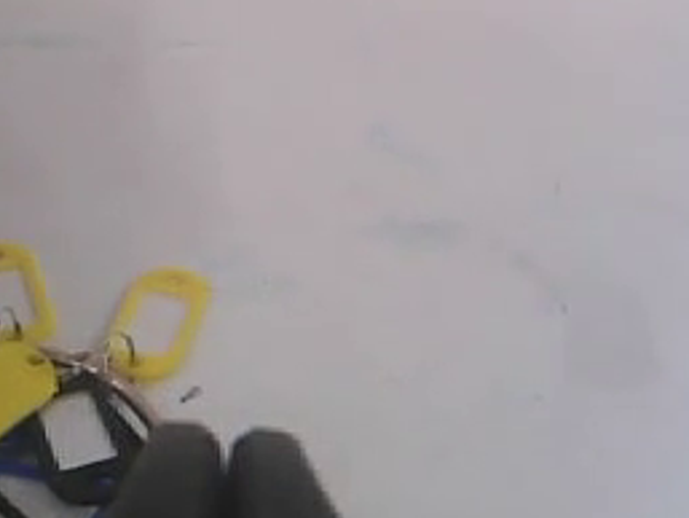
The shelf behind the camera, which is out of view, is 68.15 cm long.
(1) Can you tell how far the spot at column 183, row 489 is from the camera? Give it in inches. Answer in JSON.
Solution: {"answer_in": 4.0}
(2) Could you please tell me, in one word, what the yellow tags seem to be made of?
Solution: Plastic
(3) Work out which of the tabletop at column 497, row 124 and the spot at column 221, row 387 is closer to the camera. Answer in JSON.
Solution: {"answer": "spot at column 221, row 387"}
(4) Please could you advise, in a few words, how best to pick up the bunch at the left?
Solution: Grip one tag's rim and lift gently
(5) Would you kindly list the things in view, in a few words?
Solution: Key tags, metal rings, pale surface, dark gripper fingers
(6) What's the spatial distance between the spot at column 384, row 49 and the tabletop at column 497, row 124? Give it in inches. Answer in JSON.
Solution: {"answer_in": 2.3}
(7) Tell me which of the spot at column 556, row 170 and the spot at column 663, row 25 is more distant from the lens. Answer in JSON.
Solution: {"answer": "spot at column 663, row 25"}
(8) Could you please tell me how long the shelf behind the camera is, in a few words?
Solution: 68.15 cm
